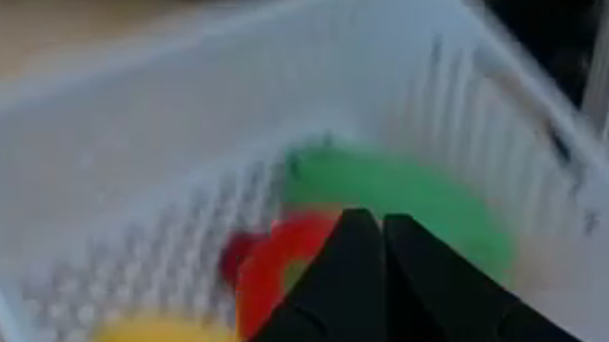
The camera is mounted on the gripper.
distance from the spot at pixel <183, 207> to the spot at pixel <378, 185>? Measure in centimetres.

7.4 cm or so.

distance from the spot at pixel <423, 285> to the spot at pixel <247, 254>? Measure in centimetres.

18.2 cm or so.

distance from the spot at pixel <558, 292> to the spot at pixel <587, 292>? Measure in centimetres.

1.4 cm or so.

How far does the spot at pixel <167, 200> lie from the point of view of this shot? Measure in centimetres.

It's about 27.0 cm away.

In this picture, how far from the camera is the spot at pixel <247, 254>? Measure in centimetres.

That's 25.9 cm.

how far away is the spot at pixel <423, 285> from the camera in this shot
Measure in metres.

Roughly 0.081 m.

